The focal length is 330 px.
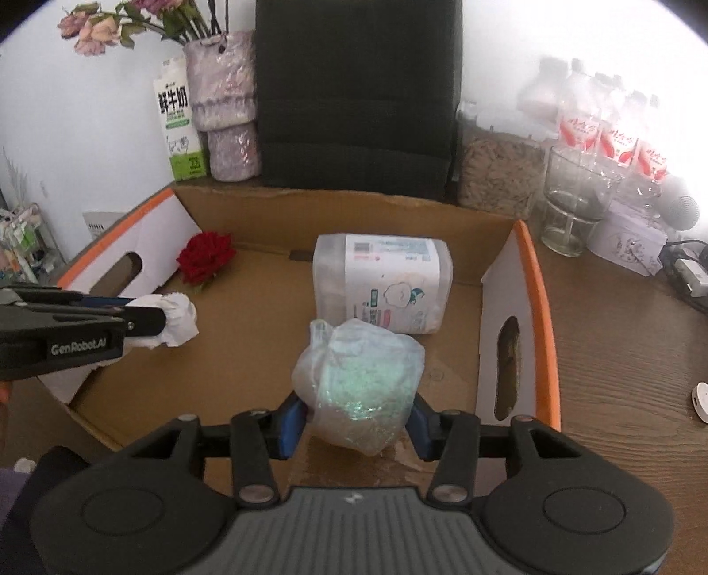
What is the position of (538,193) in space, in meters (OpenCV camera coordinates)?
(0.217, -0.149, 0.325)

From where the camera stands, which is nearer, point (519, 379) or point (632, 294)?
point (519, 379)

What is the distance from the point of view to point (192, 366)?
0.22 metres

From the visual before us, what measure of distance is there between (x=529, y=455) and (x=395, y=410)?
0.191 feet

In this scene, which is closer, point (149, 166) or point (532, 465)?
point (532, 465)

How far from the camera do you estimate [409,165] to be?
351 millimetres

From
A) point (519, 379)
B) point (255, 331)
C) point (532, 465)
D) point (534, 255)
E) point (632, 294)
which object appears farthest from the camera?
point (632, 294)

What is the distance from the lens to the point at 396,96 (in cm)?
29.9

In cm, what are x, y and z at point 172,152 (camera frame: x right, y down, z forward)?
(-31.7, -29.2, 45.6)

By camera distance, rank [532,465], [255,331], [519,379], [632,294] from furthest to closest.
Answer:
[632,294] → [255,331] → [519,379] → [532,465]

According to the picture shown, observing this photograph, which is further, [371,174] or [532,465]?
[371,174]

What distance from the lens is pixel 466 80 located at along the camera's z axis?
33.9 centimetres

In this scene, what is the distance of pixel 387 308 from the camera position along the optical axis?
204mm

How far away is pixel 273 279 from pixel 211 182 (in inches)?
12.30

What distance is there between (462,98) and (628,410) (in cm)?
41.8

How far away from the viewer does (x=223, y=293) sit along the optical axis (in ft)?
0.88

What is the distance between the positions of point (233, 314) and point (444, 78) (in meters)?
0.31

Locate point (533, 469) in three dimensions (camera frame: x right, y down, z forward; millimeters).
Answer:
(39, 33, 59)

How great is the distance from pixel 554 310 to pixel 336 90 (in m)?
0.33

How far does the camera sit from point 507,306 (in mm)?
196

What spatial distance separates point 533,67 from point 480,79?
3.14 inches

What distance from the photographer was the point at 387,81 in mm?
290

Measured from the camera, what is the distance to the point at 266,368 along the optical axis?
8.52 inches
